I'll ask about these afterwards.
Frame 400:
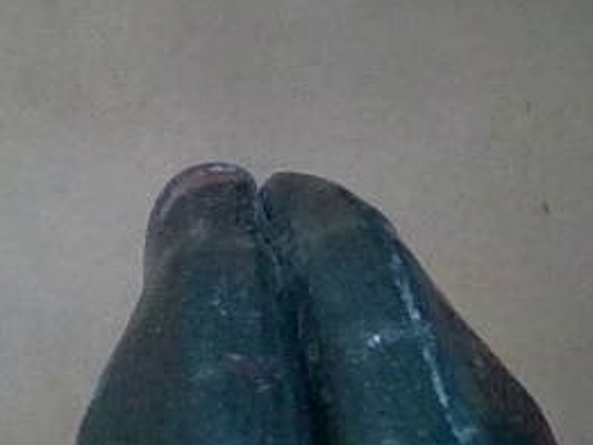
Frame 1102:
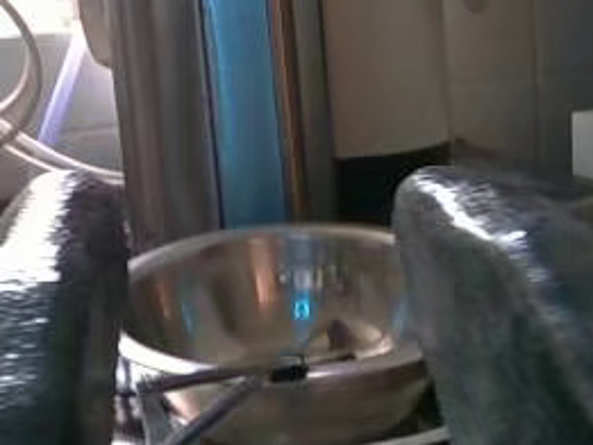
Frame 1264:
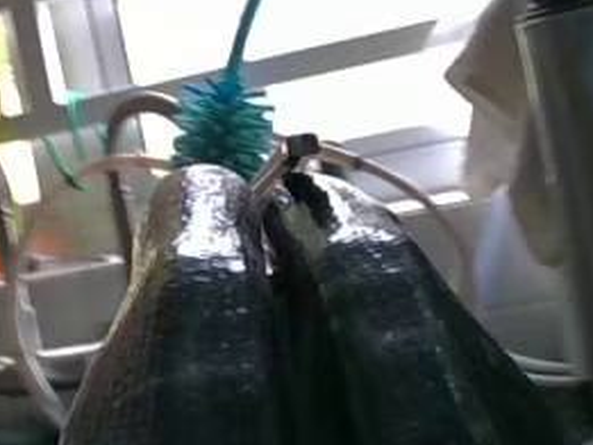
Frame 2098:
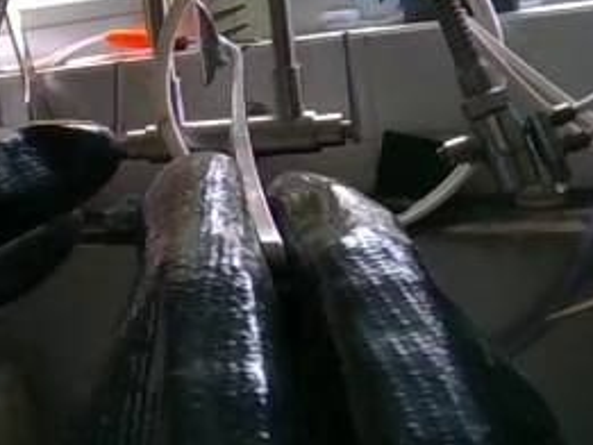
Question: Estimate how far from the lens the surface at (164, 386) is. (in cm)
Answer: Seen from the camera, the surface at (164, 386) lies at a depth of 6.2 centimetres.

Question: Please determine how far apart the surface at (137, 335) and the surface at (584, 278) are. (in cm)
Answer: The real-world distance between the surface at (137, 335) and the surface at (584, 278) is approximately 56.2 centimetres.

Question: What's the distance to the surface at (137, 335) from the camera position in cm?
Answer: The distance from the camera to the surface at (137, 335) comes out to 6.8 centimetres.

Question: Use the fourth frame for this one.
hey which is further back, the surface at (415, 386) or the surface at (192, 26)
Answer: Between the surface at (415, 386) and the surface at (192, 26), the more distant from the lens is the surface at (192, 26).

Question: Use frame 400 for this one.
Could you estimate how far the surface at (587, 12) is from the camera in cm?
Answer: The depth of the surface at (587, 12) is 68.2 centimetres.

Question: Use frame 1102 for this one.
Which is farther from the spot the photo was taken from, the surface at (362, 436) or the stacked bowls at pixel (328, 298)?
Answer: Of the surface at (362, 436) and the stacked bowls at pixel (328, 298), the camera is farther from the stacked bowls at pixel (328, 298).

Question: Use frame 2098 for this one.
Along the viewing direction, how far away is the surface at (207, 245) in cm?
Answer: In camera coordinates, the surface at (207, 245) has a depth of 7.7 centimetres.

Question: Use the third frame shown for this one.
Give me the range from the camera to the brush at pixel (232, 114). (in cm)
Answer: The brush at pixel (232, 114) is at a depth of 50.4 centimetres.

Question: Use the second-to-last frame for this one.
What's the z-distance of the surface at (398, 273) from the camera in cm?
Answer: The distance from the camera to the surface at (398, 273) comes out to 7.3 centimetres.

